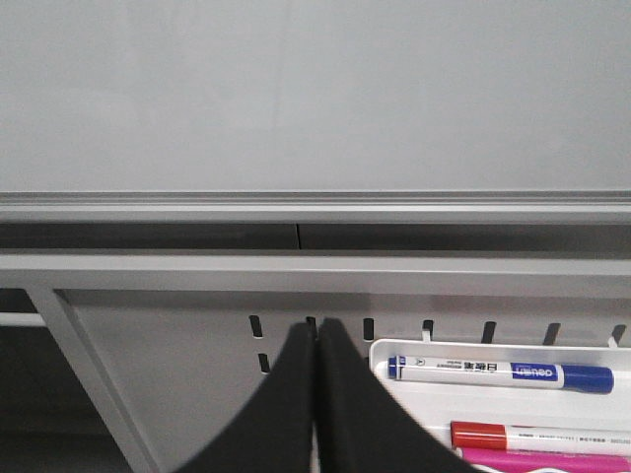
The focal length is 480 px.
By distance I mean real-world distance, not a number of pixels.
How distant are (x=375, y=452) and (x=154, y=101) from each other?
0.219 m

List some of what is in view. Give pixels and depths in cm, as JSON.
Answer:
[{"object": "white tray", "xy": [493, 393], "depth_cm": 31.4}]

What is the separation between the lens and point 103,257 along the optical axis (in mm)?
311

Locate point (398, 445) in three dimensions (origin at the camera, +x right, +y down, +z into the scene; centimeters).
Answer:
(1.1, 3.0, 6.7)

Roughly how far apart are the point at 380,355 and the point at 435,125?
0.532ft

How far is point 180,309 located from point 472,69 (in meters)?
0.239

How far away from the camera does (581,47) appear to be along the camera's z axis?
8.39 inches

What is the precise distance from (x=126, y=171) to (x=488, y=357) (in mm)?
257

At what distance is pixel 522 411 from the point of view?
303mm

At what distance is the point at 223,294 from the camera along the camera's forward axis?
1.055 ft

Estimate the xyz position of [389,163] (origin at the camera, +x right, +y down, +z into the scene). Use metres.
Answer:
(0.037, -0.033, 0.254)

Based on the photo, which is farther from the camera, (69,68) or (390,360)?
(390,360)

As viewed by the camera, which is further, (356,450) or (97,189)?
(97,189)

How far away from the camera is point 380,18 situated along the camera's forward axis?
0.699 ft

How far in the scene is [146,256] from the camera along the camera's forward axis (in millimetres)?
309

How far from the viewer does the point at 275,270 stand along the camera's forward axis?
29.2 cm

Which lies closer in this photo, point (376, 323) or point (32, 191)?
point (32, 191)

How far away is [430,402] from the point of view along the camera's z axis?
1.020 feet
